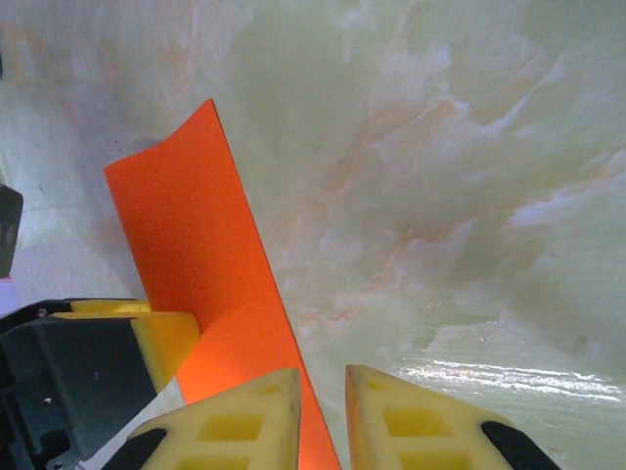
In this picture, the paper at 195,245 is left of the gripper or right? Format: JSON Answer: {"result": "left"}
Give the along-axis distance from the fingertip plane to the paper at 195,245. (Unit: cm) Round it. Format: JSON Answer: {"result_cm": 11}
